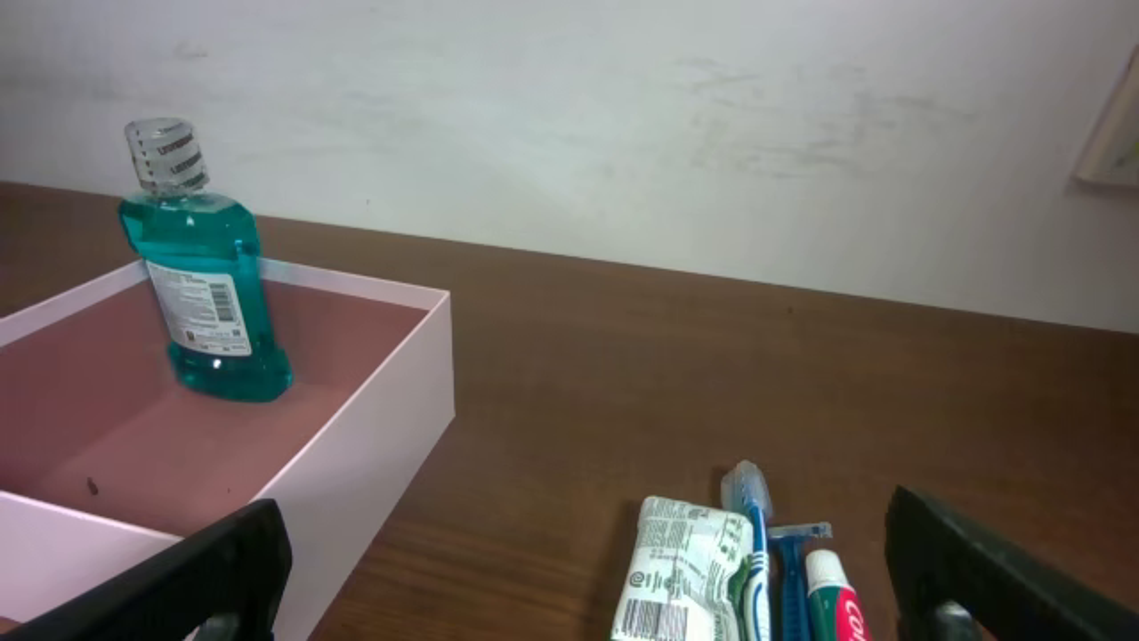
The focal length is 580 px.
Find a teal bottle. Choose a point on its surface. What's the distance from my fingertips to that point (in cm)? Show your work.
Where the fingertips would meet: at (563, 530), depth ≈ 9.5 cm
Teal bottle: at (187, 225), depth ≈ 31.1 cm
Forward = object depth - fingertip depth = 31.1 - 9.5 = 21.6 cm
Right of the fingertips ≈ -20.4 cm
Down from the fingertips ≈ -8.5 cm
Straight-line distance = √(forward² + right² + down²) = √(21.6² + (-20.4)² + (-8.5)²) = 30.9 cm
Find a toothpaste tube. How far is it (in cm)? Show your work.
Pixel: (837, 608)
Opposite edges: (808, 599), (854, 594)
Apparent span = √((854 - 808)² + (599 - 594)²) = 46 px
Real span ≈ 2.0 cm
Distance from the camera = focal length · real span / apparent span = 580 · 2.0 / 46 = 25.2 cm
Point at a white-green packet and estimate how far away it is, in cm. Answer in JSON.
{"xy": [686, 579], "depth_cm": 24.6}
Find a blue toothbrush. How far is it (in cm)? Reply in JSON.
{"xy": [744, 497], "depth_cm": 31.3}
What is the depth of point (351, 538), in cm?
26.7
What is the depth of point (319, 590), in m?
0.246
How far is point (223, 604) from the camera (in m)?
0.075
